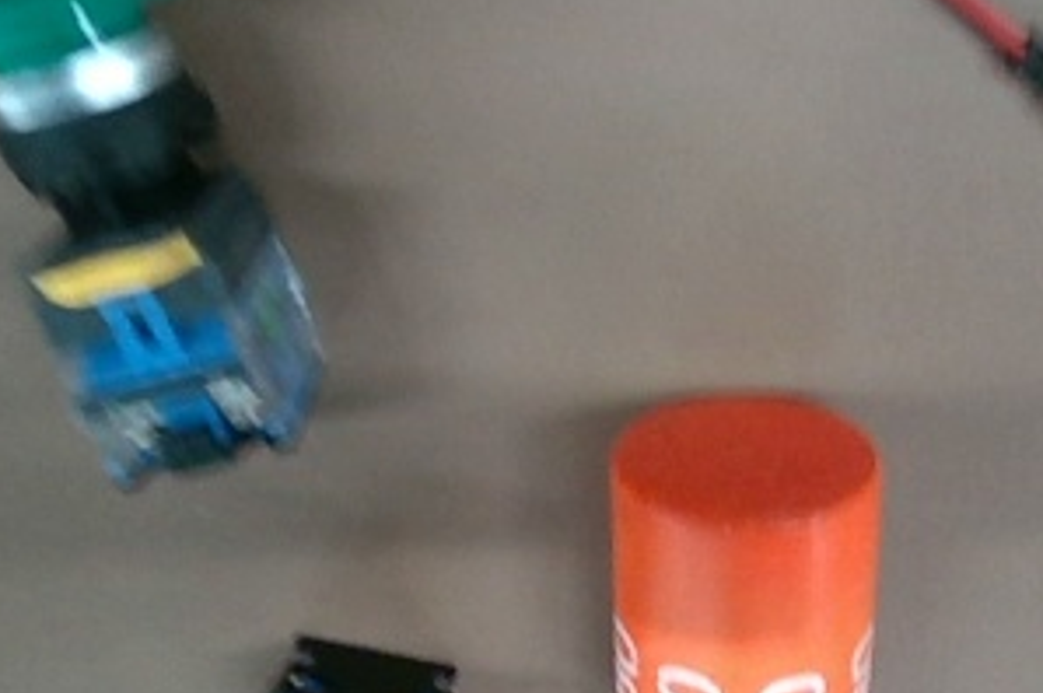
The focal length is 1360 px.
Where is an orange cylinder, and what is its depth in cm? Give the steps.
Location: (747, 495)
Edge pixels: (614, 652), (869, 652)
Apparent size = 869 - 614 = 255 px
Real size ≈ 4.4 cm
Depth = focal length * real size / apparent size = 1360 * 4.4 / 255 = 23.5 cm
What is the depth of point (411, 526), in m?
0.26
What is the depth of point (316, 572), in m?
0.26
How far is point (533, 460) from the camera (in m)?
0.26
